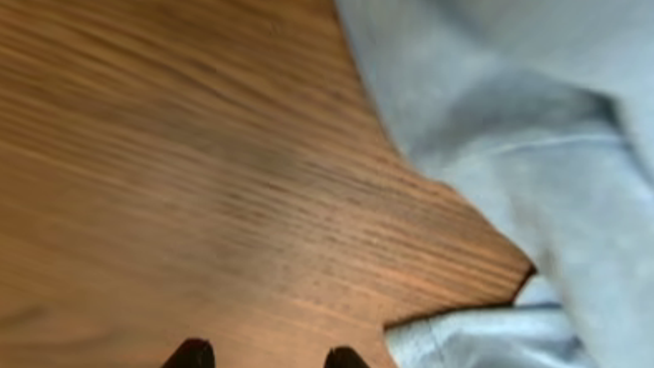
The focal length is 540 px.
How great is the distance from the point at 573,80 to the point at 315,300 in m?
0.099

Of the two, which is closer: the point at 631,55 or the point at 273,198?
the point at 631,55

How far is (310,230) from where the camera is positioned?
165mm

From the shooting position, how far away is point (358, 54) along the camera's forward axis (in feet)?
0.451

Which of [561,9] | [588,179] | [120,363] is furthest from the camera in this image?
[120,363]

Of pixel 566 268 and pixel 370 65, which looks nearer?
pixel 370 65

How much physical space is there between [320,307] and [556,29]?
0.349 feet

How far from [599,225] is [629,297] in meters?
0.029

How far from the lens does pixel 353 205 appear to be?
0.160m

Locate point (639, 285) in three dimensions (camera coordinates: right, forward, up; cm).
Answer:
(9.1, 16.8, -3.0)

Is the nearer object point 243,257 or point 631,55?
point 631,55

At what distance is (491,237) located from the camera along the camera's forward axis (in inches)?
6.41

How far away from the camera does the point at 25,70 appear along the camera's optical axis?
0.472 ft

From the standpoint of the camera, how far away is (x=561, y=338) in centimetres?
18.0

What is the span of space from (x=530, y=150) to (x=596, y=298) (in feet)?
0.184

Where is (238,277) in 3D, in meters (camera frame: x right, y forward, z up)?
(-0.029, 0.176, -0.031)

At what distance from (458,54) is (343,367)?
0.086 m

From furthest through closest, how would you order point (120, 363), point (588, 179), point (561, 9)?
point (120, 363)
point (588, 179)
point (561, 9)

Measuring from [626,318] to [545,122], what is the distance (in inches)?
2.88

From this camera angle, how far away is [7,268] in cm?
18.0

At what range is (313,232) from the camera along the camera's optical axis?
0.165 meters

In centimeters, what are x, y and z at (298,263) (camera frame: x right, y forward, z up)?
(-0.9, 17.2, -2.5)

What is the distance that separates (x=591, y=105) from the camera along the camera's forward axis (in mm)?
142
